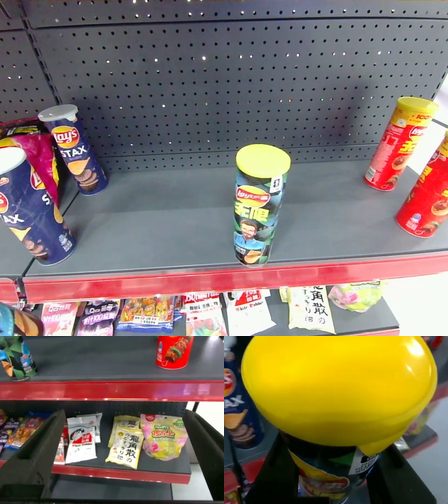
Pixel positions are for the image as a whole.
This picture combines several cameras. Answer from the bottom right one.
Relative to the camera, point x=228, y=398 sits at a depth of 22 centimetres.
The depth at point x=408, y=451 is 88 centimetres.
The distance of point x=228, y=398 from point x=323, y=482 is about 21 centimetres.
Measured in 3D, the distance from point x=408, y=451 to point x=420, y=420 is 16 centimetres.
Point x=323, y=482 sits 8 centimetres from the camera.
Point x=420, y=420 is at a depth of 88 centimetres.
